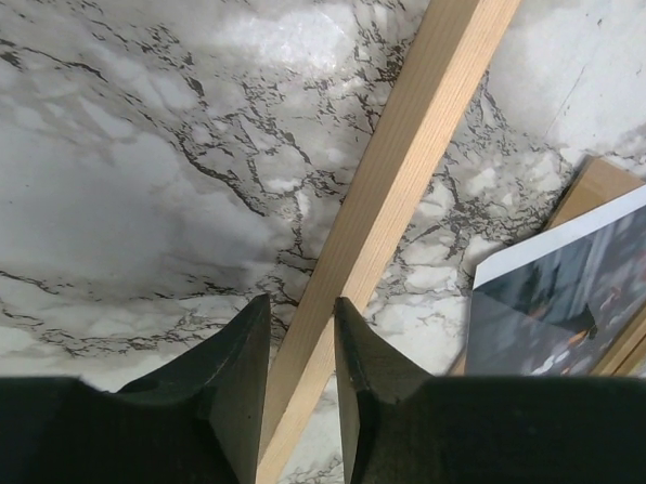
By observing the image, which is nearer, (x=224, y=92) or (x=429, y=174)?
(x=224, y=92)

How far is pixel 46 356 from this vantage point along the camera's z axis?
0.134m

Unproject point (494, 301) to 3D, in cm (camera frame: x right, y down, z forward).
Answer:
(9.3, 3.2, 22.9)

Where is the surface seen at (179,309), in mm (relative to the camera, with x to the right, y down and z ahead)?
(-50, 23, 147)

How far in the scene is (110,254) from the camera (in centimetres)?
12.6

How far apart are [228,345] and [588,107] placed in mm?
187

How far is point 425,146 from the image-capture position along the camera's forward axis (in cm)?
13.4

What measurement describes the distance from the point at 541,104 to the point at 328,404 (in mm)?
171

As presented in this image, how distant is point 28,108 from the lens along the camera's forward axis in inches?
3.93

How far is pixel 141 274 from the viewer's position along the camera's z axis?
134 millimetres

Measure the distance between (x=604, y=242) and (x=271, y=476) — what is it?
22.6 cm

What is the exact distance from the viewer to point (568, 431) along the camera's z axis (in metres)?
0.031

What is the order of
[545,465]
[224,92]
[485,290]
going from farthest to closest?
[485,290], [224,92], [545,465]

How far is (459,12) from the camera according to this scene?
12.3 centimetres

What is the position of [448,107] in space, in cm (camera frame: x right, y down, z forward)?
(3.8, -4.1, 13.1)

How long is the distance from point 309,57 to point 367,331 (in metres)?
0.079

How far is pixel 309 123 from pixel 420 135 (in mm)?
34

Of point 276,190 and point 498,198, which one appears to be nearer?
point 276,190

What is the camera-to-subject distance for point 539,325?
26.9cm

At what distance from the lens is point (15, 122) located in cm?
10.0

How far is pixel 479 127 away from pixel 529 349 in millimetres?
181

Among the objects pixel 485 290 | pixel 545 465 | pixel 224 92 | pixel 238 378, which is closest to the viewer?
pixel 545 465

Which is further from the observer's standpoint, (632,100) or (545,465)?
(632,100)
